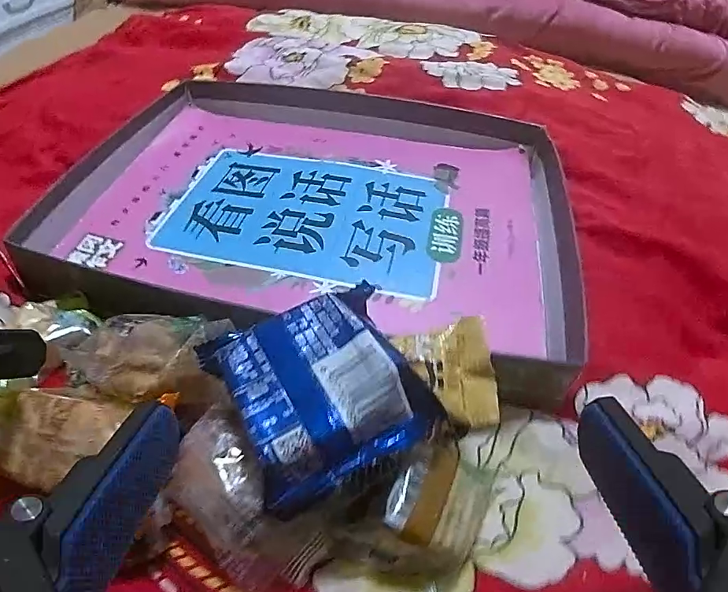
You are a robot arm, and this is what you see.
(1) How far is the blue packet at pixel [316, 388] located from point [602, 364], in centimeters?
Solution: 15 centimeters
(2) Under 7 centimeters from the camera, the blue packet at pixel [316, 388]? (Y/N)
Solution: N
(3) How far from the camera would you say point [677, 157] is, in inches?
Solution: 14 inches
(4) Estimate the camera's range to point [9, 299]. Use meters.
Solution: 0.21 meters
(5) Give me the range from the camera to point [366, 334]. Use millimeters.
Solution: 152 millimeters
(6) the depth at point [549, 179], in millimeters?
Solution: 306 millimeters
